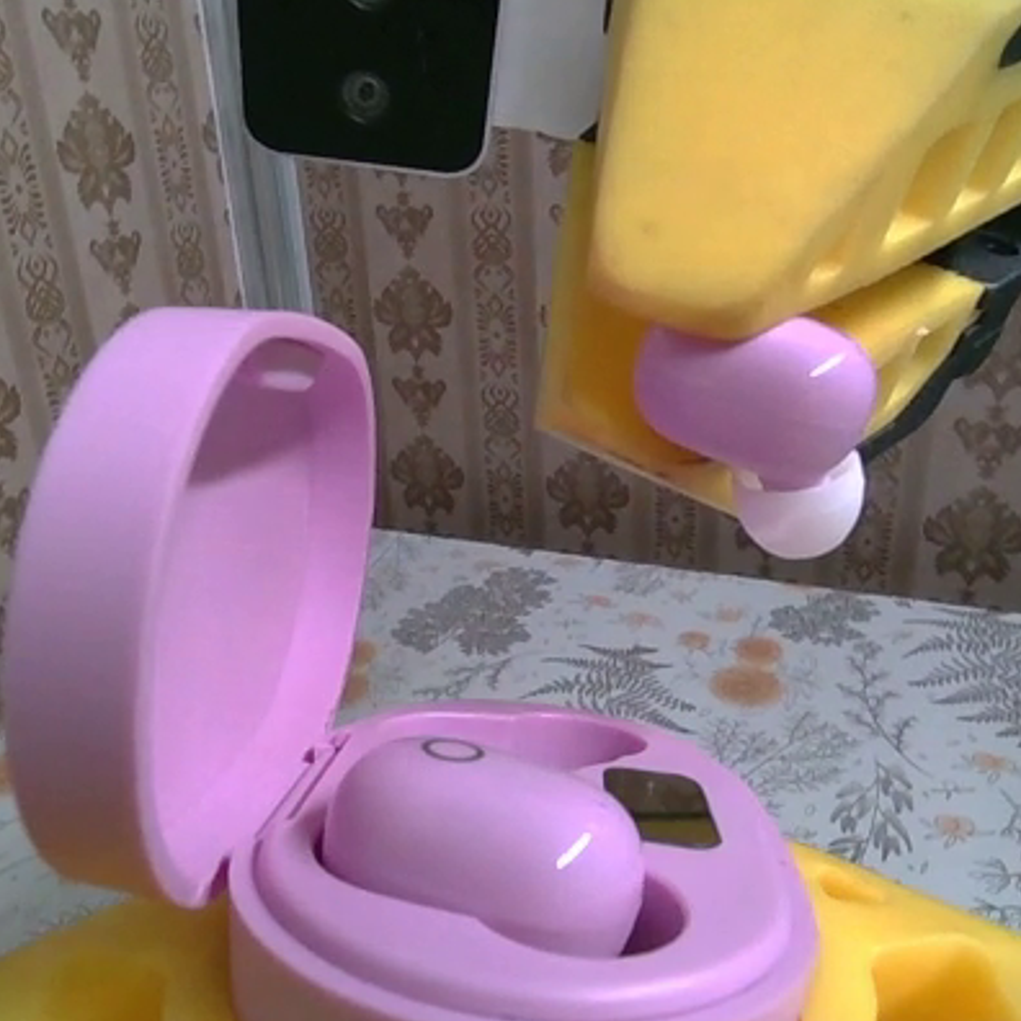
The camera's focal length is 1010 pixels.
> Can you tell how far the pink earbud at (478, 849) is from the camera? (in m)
Approximately 0.066 meters.
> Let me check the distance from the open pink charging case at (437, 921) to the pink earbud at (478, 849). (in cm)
I get 0.5 centimeters.
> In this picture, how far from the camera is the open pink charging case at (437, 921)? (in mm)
It's roughly 64 millimeters from the lens.
